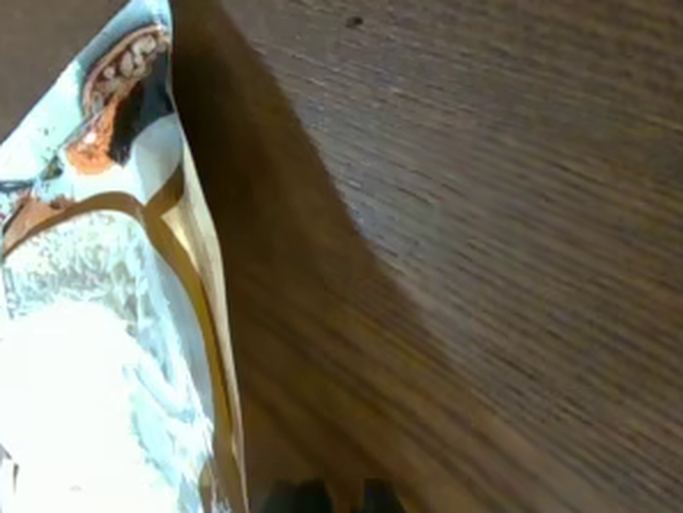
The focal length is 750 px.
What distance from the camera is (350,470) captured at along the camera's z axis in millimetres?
155

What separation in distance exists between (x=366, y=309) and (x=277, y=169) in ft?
0.121

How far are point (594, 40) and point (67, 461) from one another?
6.09 inches

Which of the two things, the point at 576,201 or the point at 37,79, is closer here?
the point at 576,201

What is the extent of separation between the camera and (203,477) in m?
0.152

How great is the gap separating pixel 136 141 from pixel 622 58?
0.329ft

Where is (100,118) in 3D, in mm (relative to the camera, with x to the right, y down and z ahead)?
(-56, -32, 169)

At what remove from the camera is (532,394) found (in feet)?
0.413

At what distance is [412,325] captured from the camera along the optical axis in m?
0.140

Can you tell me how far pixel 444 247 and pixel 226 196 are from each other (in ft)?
0.195

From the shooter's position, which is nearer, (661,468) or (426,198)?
(661,468)

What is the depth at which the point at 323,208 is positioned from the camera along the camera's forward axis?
152 mm

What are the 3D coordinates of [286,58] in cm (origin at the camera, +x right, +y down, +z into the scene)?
(-1.2, -4.1, 15.4)

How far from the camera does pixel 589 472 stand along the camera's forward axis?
12.1 centimetres

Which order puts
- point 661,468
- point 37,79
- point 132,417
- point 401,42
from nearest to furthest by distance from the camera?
point 661,468, point 401,42, point 132,417, point 37,79

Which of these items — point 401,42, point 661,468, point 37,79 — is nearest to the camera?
point 661,468

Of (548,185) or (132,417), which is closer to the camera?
(548,185)

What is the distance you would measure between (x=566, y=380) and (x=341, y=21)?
78 millimetres

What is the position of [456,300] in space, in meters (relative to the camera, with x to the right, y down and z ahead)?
(0.020, 0.008, 0.134)

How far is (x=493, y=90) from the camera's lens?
0.409ft

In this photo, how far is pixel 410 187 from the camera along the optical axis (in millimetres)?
138

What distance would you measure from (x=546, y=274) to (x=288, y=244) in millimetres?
58

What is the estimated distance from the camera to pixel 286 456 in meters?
0.167
